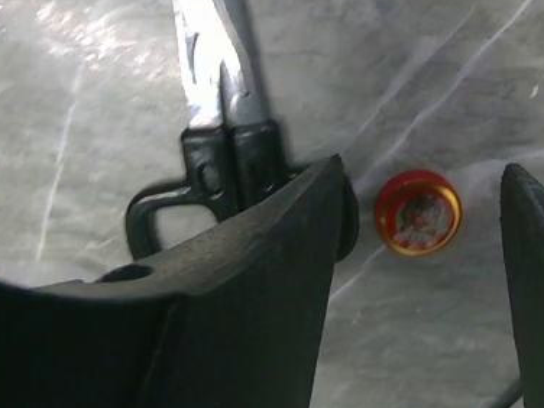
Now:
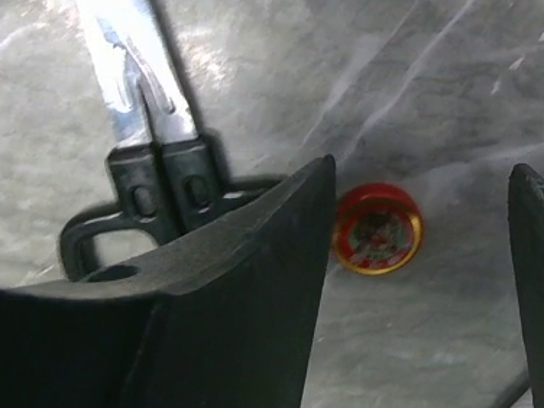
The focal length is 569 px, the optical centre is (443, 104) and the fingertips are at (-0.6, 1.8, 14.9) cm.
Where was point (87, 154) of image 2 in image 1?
[160, 131]
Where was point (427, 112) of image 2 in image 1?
[472, 110]
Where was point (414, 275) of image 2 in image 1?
[447, 262]
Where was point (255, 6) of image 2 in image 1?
[330, 4]
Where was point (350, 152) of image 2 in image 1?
[400, 144]
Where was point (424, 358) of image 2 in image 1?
[447, 343]
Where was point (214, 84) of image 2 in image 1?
[285, 74]
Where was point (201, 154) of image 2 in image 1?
[267, 137]
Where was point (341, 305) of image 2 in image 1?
[378, 287]
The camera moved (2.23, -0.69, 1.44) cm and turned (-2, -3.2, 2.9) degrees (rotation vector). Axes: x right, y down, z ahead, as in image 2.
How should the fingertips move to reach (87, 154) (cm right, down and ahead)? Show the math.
In image 1: (160, 131)
Lens distortion: small
Corrected for the turn = (160, 131) rotated by (2, 3.2, -2.9) degrees = (200, 124)
Parallax in x = 200 − 87 = 113 px
Pixels from centre = 200 − 443 = -243 px
Depth = (focal length × move right − pixels from centre × move ahead) / parallax = (569 × 2.23 − (-243) × 1.44) / 113 = (1268.87 − (-349.92)) / 113 = 1618.79 / 113 = 14.3 cm
Right of the camera ≈ -9.1 cm
Down from the camera ≈ 1.3 cm
Offset = (right, down, depth) − fingertips = (-9.1, 1.3, 14.3) − (-0.6, 1.8, 14.9) = (-8.5, -0.5, -0.6) cm
Between the fingers? no
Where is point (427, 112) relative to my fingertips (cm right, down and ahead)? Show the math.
In image 1: (472, 110)
Lens distortion: small
Corrected for the turn = (472, 110) rotated by (2, 3.2, -2.9) degrees = (504, 88)
Parallax in x = 504 − 427 = 77 px
Pixels from centre = 504 − 443 = 61 px
Depth = (focal length × move right − pixels from centre × move ahead) / parallax = (569 × 2.23 − 61 × 1.44) / 77 = (1268.87 − 87.84) / 77 = 1181.03 / 77 = 15.3 cm
Right of the camera = (x − centre x) × depth / focal length = (427 − 443) × 15.3 / 569 = -0.4 cm
Down from the camera = (y − centre y) × depth / focal length = (112 − 104) × 15.3 / 569 = 0.2 cm
Offset = (right, down, depth) − fingertips = (-0.4, 0.2, 15.3) − (-0.6, 1.8, 14.9) = (0.2, -1.6, 0.4) cm
Between the fingers? maybe
